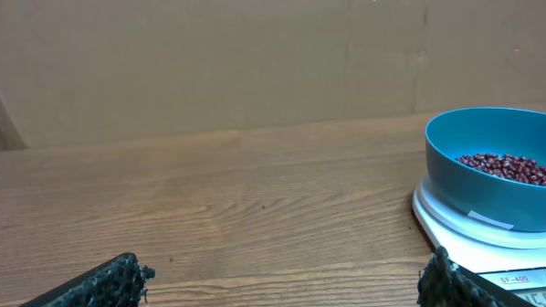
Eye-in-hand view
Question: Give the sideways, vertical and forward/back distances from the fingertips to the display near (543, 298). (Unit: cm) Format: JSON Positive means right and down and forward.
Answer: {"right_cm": 20.4, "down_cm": 12.5, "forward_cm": 9.3}

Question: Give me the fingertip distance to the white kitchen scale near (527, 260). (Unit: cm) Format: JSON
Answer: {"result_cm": 27.3}

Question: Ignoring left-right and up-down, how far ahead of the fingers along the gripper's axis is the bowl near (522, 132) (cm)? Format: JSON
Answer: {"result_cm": 25.2}

